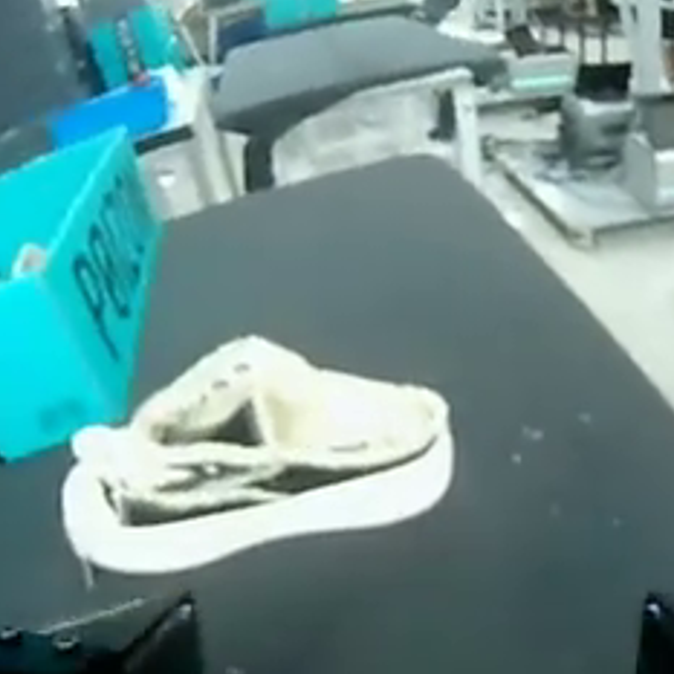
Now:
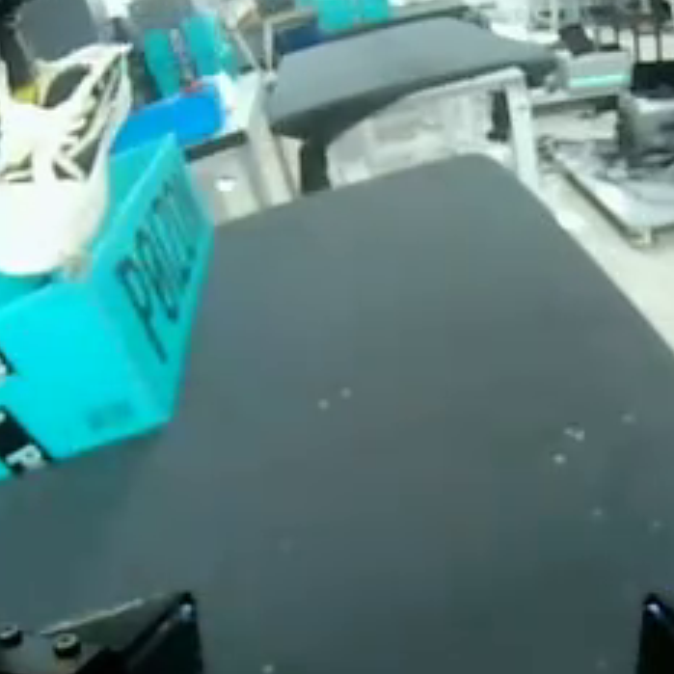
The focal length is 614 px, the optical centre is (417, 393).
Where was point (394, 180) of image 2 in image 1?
[342, 179]
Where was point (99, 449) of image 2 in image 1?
[51, 450]
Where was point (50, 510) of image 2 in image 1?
[3, 512]
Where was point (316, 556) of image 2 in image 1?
[279, 557]
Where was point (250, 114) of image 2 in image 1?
[195, 108]
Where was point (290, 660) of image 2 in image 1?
[259, 663]
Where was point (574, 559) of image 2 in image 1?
[537, 556]
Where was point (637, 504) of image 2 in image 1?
[597, 501]
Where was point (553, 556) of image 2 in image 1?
[517, 553]
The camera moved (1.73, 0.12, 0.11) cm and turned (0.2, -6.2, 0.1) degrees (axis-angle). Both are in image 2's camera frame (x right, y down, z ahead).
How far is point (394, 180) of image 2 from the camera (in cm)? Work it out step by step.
Match in image 1: (342, 179)
Lens distortion: too large to triangulate
Depth by eye ≈ 80.1 cm
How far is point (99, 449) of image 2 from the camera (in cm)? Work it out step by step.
Match in image 1: (51, 450)
Lens distortion: too large to triangulate
Depth by eye ≈ 49.4 cm
